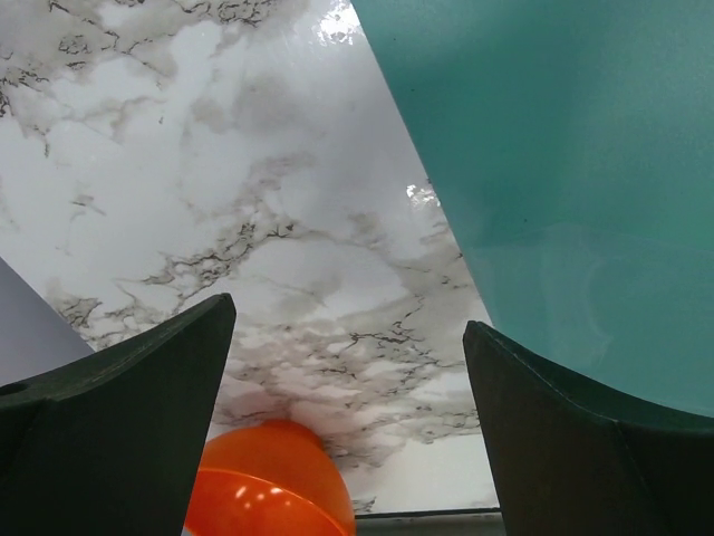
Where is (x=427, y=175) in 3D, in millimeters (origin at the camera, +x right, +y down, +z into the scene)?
(26, -37, 166)

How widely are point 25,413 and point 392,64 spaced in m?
0.14

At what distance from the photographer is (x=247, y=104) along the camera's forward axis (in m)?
0.17

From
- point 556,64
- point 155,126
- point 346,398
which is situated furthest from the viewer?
point 346,398

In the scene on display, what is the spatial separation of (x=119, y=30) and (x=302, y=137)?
0.256ft

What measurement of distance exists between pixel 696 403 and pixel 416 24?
203 mm

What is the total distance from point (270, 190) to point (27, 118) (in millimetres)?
116

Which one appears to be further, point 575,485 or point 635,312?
point 635,312

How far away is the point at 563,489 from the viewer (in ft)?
0.25

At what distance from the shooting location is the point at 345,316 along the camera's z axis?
0.708 feet

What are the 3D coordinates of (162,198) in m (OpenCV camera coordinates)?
(-0.091, -0.035, 0.200)

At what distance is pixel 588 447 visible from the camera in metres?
0.07

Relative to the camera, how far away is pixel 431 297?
197 millimetres

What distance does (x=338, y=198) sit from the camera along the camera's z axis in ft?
0.59

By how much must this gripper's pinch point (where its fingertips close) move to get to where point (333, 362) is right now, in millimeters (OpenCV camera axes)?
(-8, 29, 87)

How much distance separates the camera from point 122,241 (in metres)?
0.22

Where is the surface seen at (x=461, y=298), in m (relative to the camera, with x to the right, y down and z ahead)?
(0.045, 0.011, 0.194)

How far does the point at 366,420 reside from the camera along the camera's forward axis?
25.8 cm

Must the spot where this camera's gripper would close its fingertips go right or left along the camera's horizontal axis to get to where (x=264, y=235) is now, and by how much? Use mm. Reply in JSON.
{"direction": "left", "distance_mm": 37}

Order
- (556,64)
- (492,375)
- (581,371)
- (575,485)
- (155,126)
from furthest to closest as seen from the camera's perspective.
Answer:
1. (581,371)
2. (155,126)
3. (556,64)
4. (492,375)
5. (575,485)

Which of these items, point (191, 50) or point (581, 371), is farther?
point (581, 371)

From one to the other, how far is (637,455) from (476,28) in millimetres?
128

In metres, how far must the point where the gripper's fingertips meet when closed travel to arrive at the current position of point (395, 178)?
0.06

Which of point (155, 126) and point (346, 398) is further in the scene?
point (346, 398)

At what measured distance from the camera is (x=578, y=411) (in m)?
0.07

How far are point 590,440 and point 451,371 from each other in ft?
0.52

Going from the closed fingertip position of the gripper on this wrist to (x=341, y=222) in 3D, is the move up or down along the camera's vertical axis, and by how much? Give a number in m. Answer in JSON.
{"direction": "up", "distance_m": 0.040}
